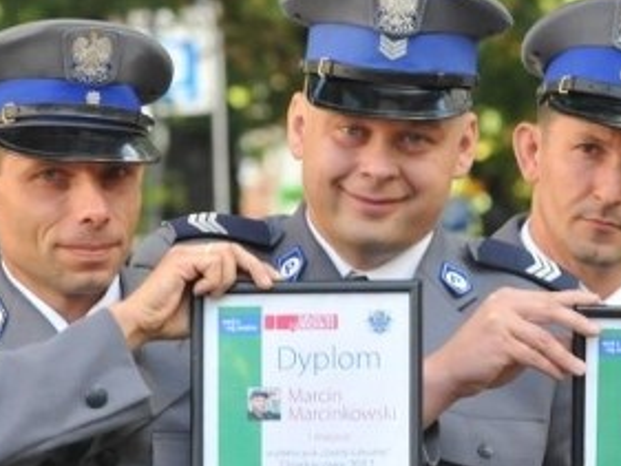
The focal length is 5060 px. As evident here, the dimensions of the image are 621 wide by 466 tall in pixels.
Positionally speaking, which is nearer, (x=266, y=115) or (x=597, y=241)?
(x=597, y=241)

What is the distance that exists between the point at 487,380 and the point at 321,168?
58 cm

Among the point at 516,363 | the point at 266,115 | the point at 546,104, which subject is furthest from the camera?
the point at 266,115

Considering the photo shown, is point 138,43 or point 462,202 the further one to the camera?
point 462,202

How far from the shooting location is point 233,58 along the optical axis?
113ft

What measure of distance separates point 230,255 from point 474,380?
37 cm

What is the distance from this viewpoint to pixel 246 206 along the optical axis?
47.7m

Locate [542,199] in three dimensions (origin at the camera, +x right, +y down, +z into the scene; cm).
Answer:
(35, -5, 760)

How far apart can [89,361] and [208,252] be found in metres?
0.21

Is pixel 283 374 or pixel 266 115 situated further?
pixel 266 115

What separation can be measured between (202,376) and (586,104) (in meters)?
1.16

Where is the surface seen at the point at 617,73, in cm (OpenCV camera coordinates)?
(46, -24, 763)

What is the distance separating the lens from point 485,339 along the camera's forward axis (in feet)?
21.5

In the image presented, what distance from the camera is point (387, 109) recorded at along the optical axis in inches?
277

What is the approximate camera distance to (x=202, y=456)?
21.8ft

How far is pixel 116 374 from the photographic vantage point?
6574 millimetres

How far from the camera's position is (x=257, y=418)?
6.68 metres

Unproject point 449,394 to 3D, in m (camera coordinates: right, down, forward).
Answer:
(0.18, 0.21, 6.69)

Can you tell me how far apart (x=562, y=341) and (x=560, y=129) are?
2.90ft

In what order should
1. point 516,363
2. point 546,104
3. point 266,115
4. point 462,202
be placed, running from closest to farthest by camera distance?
point 516,363
point 546,104
point 266,115
point 462,202

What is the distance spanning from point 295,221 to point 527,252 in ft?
1.25

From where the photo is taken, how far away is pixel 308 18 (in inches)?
291

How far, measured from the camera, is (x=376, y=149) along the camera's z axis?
7001mm
